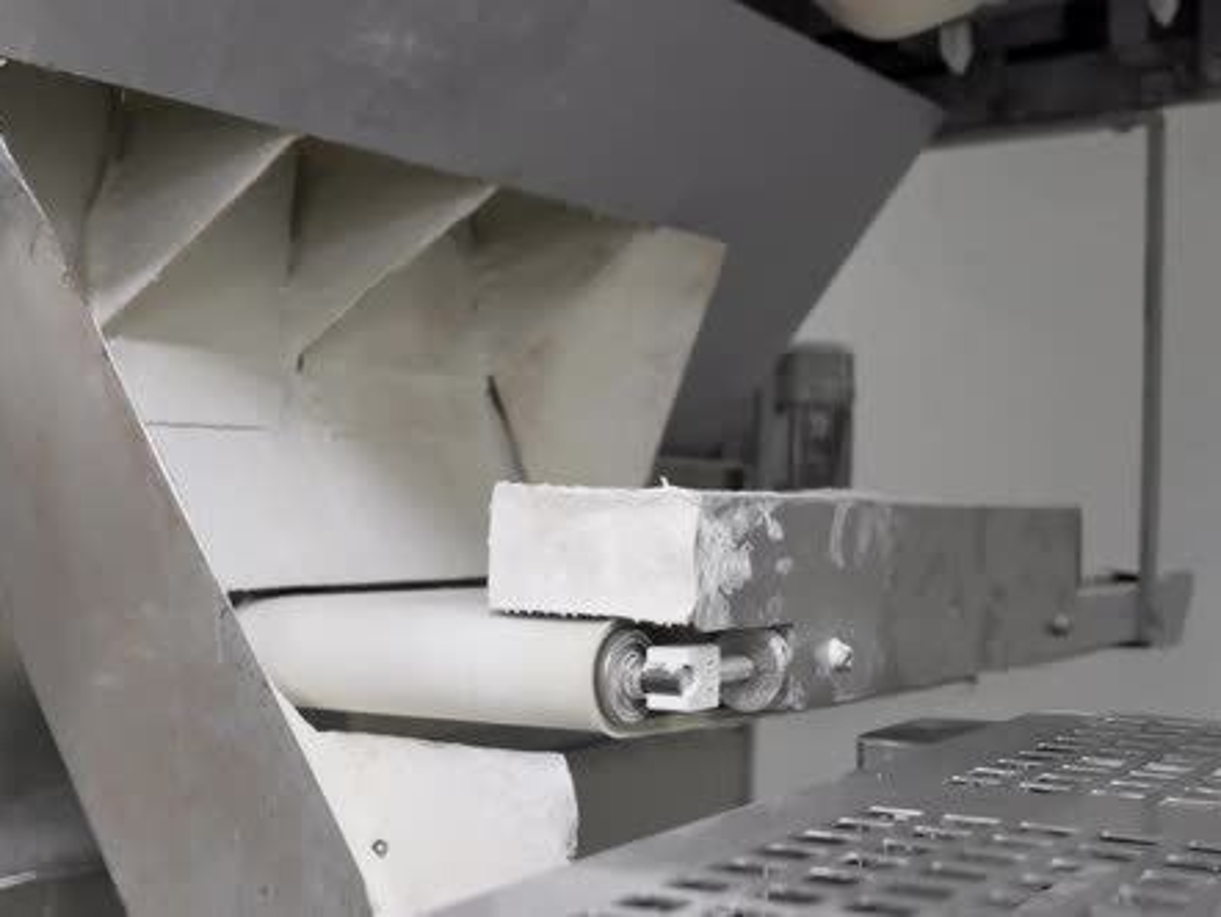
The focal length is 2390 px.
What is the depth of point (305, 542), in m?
1.809
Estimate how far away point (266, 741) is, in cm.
142.4
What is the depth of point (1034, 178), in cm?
282.1
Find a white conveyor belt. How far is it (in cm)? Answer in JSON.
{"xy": [435, 658], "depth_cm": 154.9}
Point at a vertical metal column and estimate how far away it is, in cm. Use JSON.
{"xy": [1150, 385], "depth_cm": 229.0}
